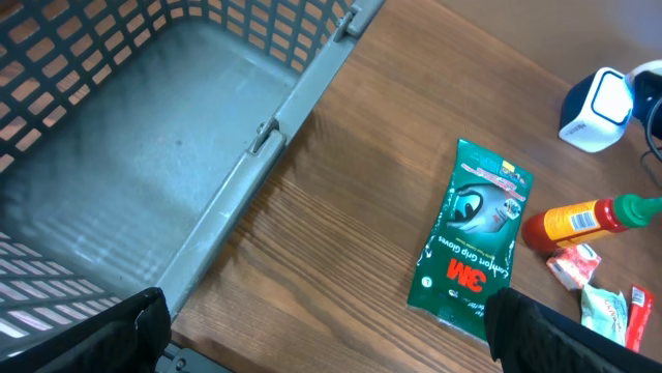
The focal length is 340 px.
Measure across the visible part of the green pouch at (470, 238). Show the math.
Real size ≈ 12.7 cm
Edges: (434, 226), (513, 253)
Size in the image = √((513 − 434)² + (253 − 226)²) = 83 px
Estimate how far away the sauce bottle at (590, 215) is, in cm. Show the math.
Real size ≈ 4.6 cm
Edges: (587, 202), (597, 237)
Size in the image = √((597 − 587)² + (237 − 202)²) = 36 px
Distance from the camera = focal length × real size ÷ size in the image = 340 × 4.6 ÷ 36 = 43.4 cm
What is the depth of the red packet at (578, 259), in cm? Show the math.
Real size ≈ 7.1 cm
Edges: (559, 280), (590, 248)
Size in the image = √((590 − 559)² + (280 − 248)²) = 45 px
Distance from the camera = focal length × real size ÷ size in the image = 340 × 7.1 ÷ 45 = 53.6 cm
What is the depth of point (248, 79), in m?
0.475
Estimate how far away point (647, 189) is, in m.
0.633
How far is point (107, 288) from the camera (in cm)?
34.4
